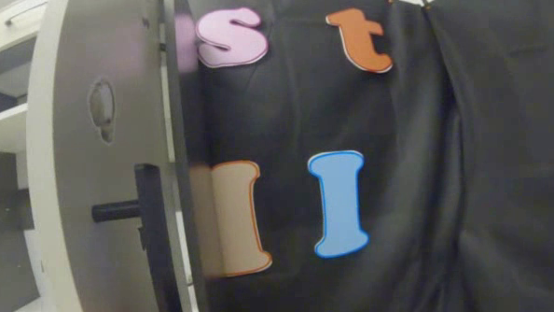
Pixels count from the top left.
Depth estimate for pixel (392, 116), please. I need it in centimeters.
75.4 cm.
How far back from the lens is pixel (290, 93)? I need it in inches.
29.3 in.
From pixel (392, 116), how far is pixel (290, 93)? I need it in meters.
0.273 m.
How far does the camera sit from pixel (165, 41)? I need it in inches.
13.7 in.
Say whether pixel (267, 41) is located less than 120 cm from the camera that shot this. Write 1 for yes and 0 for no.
1
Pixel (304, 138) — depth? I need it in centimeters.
72.7 cm.
